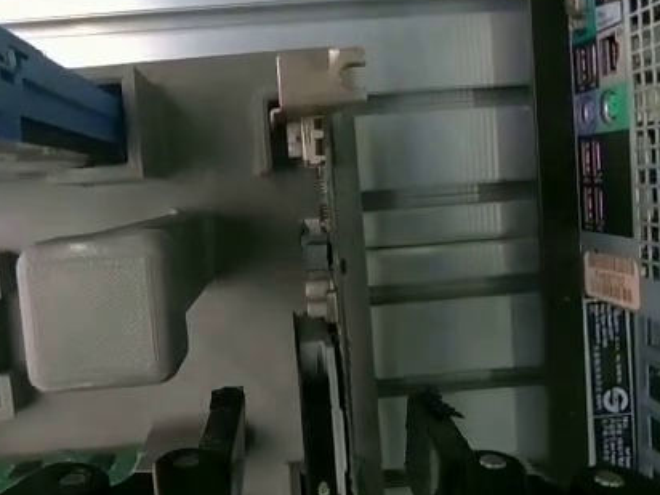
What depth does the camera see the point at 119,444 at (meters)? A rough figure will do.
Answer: Close to 0.26 m.
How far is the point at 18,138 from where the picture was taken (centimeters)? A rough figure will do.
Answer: It's roughly 13 cm from the lens.
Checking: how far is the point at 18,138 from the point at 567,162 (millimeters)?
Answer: Straight line: 198 mm.
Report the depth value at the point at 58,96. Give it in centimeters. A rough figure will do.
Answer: I'd estimate 16 cm.
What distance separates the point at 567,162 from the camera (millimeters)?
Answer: That's 249 mm.
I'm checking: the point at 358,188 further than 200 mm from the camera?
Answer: yes
